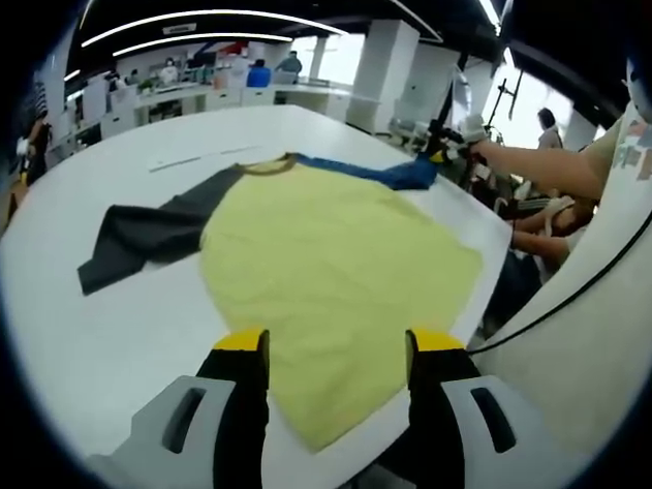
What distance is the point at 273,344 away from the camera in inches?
6.77

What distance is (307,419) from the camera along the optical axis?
130mm

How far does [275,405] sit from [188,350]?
3.45 inches

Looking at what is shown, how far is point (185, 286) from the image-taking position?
192 mm

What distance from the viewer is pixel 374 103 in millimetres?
3124

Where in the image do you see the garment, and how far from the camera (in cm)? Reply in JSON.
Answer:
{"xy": [328, 254], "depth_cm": 26.2}

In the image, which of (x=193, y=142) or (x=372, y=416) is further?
(x=193, y=142)

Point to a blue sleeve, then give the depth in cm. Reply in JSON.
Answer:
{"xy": [395, 174], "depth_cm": 48.5}

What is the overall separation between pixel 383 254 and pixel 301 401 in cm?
20.1

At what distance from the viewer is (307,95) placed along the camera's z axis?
8.474 feet

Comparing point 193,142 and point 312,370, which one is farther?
point 193,142

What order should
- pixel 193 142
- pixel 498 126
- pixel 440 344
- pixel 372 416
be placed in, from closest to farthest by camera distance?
pixel 440 344
pixel 372 416
pixel 193 142
pixel 498 126

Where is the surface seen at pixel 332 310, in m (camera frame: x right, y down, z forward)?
(0.006, 0.064, 0.207)

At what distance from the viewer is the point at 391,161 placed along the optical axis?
56.2 cm

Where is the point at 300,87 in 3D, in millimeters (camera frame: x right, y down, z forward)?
(-389, -2186, 2487)

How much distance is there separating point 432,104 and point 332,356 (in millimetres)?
4721

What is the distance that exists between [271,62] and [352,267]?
5.806 m

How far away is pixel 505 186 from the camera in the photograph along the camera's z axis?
1414mm

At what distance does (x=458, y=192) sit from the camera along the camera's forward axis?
51.4 cm

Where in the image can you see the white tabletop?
(131, 337)
